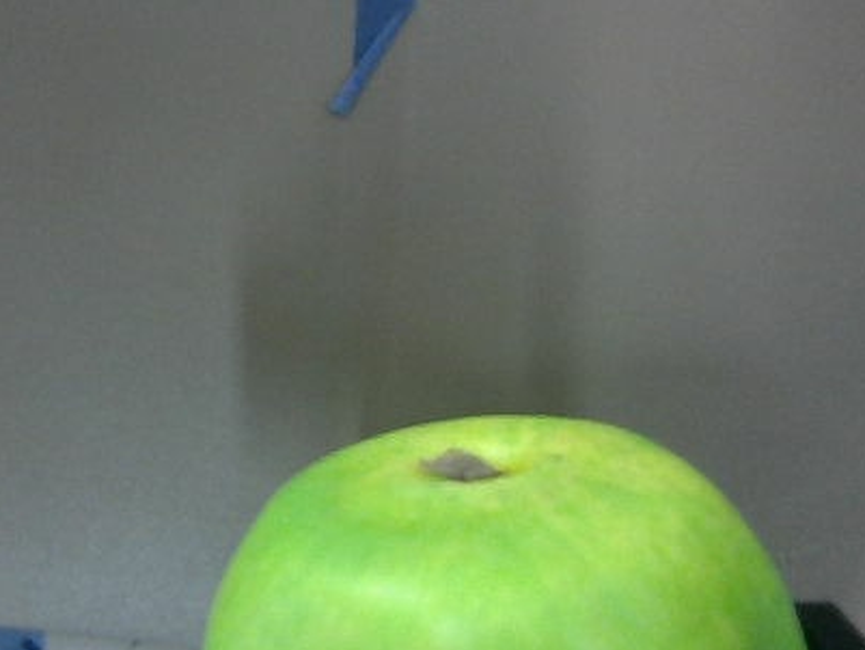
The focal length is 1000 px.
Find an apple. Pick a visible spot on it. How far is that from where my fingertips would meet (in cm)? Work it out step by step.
Where the fingertips would meet: pixel (472, 631), depth ≈ 16.0 cm
Apple: pixel (507, 599), depth ≈ 11.9 cm
Forward = object depth - fingertip depth = 11.9 - 16.0 = -4.1 cm
Right of the fingertips ≈ 0.1 cm
Down from the fingertips ≈ -1.9 cm
Total distance = sqrt(forward^2 + right^2 + down^2) = sqrt((-4.1)^2 + 0.1^2 + (-1.9)^2) = 4.5 cm
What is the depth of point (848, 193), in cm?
16.3
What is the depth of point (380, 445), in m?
0.17
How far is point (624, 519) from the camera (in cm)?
13.6
